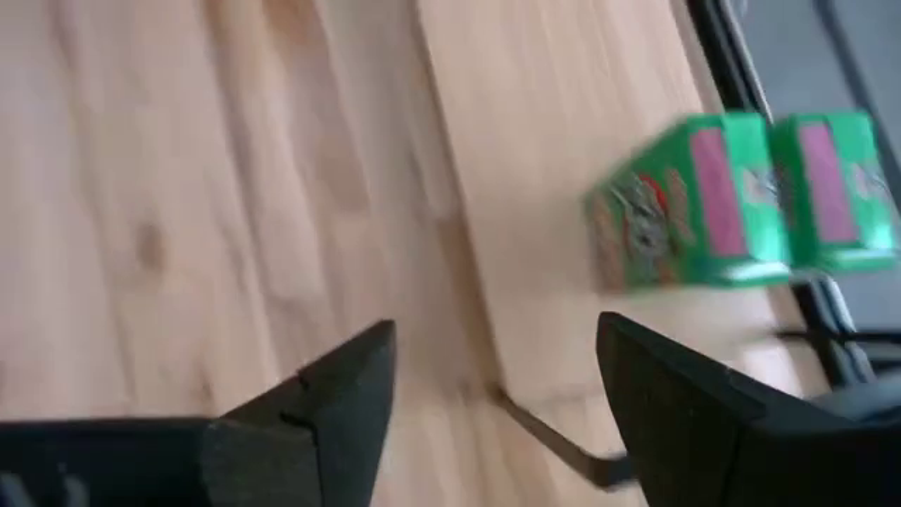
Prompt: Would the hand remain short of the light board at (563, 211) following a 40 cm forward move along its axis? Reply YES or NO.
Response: NO.

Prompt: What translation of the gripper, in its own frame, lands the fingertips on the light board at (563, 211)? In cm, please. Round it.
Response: right by 6; down by 3; forward by 21

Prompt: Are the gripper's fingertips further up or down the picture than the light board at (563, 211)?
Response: Down.

